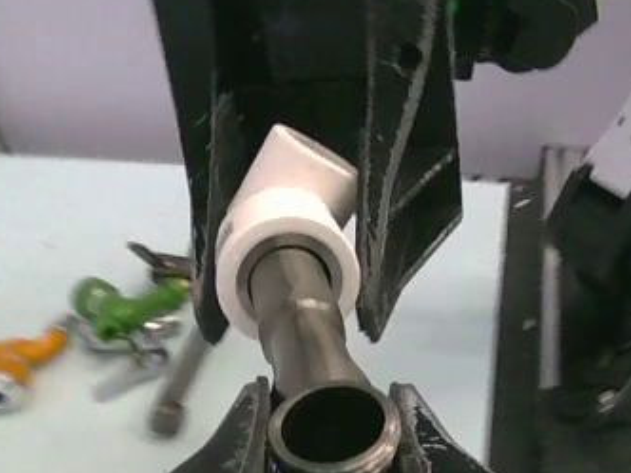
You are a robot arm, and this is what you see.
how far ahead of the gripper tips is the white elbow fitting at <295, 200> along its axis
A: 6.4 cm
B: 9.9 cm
A
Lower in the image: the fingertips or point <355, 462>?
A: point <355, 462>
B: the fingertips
A
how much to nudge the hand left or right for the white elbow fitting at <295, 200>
1.1 cm to the left
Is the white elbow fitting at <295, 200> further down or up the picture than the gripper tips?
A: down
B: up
B
